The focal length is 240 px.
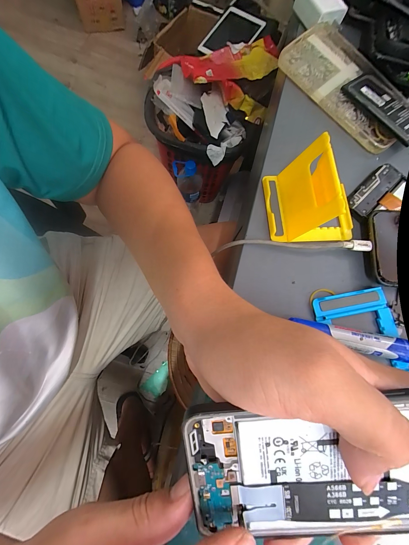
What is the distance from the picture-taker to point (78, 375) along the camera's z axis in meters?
0.382

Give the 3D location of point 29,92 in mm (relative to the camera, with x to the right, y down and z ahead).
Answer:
(-134, -138, 183)

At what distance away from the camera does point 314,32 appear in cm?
28.3

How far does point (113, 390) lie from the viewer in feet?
2.713

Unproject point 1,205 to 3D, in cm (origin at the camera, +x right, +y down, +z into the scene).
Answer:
(-16.9, -5.6, 19.7)

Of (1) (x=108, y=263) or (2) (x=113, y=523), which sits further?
(1) (x=108, y=263)

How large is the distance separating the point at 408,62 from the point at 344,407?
368 millimetres

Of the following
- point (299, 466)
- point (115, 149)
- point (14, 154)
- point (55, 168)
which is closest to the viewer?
point (299, 466)

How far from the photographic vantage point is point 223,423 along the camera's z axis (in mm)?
119

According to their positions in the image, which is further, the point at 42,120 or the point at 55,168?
the point at 55,168

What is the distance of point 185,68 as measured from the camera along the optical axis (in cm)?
71.8

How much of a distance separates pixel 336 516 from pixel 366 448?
0.060m

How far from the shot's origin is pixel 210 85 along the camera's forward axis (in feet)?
2.091

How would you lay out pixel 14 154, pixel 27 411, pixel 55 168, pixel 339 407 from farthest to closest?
1. pixel 27 411
2. pixel 55 168
3. pixel 14 154
4. pixel 339 407

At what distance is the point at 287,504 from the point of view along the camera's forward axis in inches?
4.68

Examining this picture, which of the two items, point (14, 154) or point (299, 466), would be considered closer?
point (299, 466)

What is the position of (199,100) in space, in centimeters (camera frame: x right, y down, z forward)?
(-1.4, -46.5, 65.2)

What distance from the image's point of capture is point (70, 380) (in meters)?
0.374

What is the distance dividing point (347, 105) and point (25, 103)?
31.4cm

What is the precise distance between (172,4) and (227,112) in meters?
0.930

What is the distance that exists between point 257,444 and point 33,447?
0.403m

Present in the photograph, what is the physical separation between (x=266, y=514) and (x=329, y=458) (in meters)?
0.046

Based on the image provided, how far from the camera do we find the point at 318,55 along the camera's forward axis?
0.280 meters
